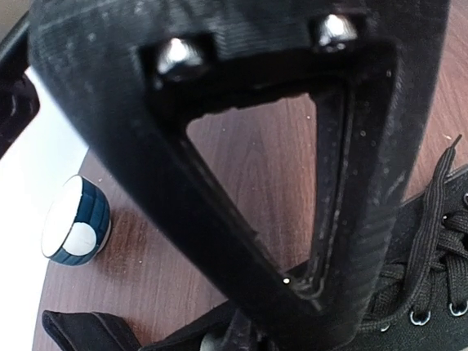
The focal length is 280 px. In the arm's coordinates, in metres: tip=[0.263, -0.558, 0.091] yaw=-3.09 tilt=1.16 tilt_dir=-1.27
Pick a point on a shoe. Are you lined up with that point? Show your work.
Shoe: pixel (444, 293)
Spot straight below the gripper: (325, 318)
Offset right in the image ≈ 0.066 m
Offset up in the image ≈ -0.004 m
Image right, in the arm's axes = (cos(yaw), sin(yaw)) = (cos(-3.09), sin(-3.09)) = (-0.999, -0.052)
Image up, in the arm's axes = (-sin(yaw), cos(yaw)) = (0.052, -0.999)
Move = offset right × image right + offset up × image up = 0.066 × (-0.999, -0.052) + (-0.004) × (0.052, -0.999) = (-0.066, 0.001) m
Goal = tip + move = (0.263, -0.558) + (-0.066, 0.001) = (0.197, -0.557) m
Length of the move = √((-0.066)² + 0.001²) = 0.066 m
Lined up (within 0.02 m)? 0.066 ≥ 0.02, so no
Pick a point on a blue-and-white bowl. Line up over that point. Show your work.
Blue-and-white bowl: pixel (78, 224)
Spot straight below the gripper: (325, 318)
Offset right in the image ≈ -0.232 m
Offset up in the image ≈ 0.083 m
Image right, in the arm's axes = (cos(yaw), sin(yaw)) = (cos(-3.09), sin(-3.09)) = (-0.999, -0.052)
Image up, in the arm's axes = (-sin(yaw), cos(yaw)) = (0.052, -0.999)
Move = offset right × image right + offset up × image up = -0.232 × (-0.999, -0.052) + 0.083 × (0.052, -0.999) = (0.236, -0.071) m
Goal = tip + move = (0.263, -0.558) + (0.236, -0.071) = (0.499, -0.629) m
Length of the move = √(0.236² + (-0.071)²) = 0.246 m
Already lined up (within 0.02 m)? 0.246 ≥ 0.02, so no
